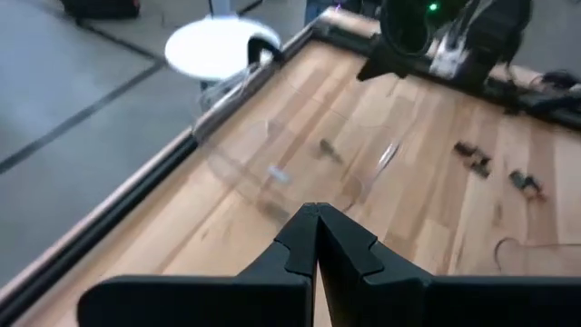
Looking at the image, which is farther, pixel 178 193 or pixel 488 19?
pixel 488 19

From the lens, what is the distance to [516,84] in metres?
0.623

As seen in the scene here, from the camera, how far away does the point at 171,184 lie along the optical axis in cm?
43.7

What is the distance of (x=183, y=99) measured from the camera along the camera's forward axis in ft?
6.344

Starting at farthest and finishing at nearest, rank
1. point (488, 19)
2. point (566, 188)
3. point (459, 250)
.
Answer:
1. point (488, 19)
2. point (566, 188)
3. point (459, 250)

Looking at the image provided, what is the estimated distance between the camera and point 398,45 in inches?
12.68

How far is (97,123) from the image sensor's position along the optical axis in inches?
69.43

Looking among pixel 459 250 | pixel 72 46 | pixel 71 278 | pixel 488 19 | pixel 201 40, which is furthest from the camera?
pixel 72 46

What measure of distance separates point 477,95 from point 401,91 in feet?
0.534

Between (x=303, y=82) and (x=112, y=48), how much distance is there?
2.298 m

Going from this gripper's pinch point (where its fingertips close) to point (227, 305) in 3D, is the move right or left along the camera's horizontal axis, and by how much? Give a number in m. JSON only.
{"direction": "left", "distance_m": 0.018}

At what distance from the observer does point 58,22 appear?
2.450m

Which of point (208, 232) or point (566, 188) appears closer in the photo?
point (208, 232)

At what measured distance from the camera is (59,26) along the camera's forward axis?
2410mm

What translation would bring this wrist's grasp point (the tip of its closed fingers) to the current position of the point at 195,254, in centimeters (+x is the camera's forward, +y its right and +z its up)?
(26.6, -13.4, -9.4)

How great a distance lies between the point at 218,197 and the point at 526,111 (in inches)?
24.61

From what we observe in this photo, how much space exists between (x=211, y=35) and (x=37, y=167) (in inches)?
48.67

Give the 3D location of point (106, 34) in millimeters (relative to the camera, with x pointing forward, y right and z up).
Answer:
(2385, -1524, 1083)

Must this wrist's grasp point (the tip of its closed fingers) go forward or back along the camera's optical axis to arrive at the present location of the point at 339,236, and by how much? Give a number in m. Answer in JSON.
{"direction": "back", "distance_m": 0.033}

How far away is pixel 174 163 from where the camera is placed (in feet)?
1.493

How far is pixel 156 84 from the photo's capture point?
2.023 m

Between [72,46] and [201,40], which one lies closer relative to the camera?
[201,40]

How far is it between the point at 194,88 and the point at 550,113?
1.904 meters

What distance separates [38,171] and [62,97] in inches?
24.17

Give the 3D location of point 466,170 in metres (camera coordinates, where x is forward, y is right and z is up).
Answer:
(0.491, 0.292, -0.007)

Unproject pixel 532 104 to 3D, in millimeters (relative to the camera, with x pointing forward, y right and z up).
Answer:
(579, 478, 122)

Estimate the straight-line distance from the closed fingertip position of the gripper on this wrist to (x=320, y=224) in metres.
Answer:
0.023
